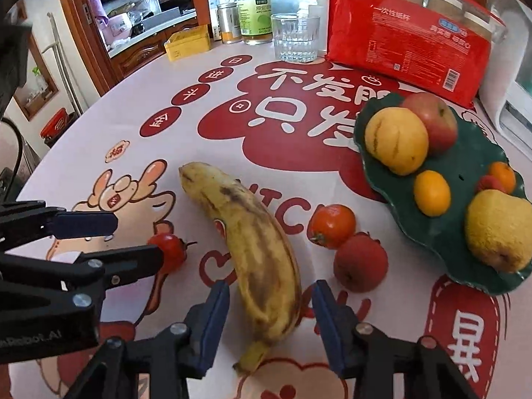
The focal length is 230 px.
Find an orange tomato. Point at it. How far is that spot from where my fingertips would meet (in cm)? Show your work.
Where the fingertips would meet: pixel (272, 288), depth ≈ 12.9 cm
Orange tomato: pixel (332, 225), depth ≈ 13.4 cm
Ahead = object depth - fingertip depth = 13.4 - 12.9 = 0.5 cm
Right of the fingertips ≈ 3.6 cm
Down from the fingertips ≈ -3.7 cm
Total distance = √(ahead² + right² + down²) = √(0.5² + 3.6² + (-3.7)²) = 5.2 cm
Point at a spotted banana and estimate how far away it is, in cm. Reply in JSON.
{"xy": [249, 253], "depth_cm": 11.7}
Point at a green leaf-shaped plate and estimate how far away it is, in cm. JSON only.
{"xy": [450, 230], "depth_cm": 13.8}
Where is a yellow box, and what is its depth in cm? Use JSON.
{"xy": [188, 42], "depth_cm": 35.1}
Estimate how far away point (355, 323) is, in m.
0.08
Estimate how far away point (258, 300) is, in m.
0.11
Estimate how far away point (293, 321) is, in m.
0.11
